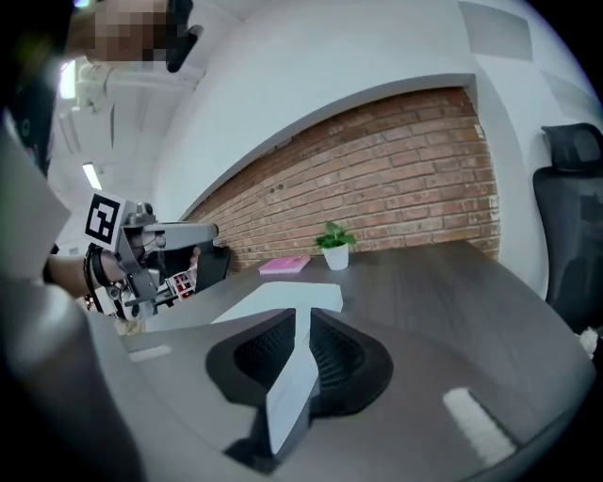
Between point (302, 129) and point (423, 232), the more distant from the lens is point (302, 129).
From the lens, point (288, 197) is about 78.8cm away.
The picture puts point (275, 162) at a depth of 77.3cm.
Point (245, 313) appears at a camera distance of 32.7cm.
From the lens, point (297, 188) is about 74.9cm away.
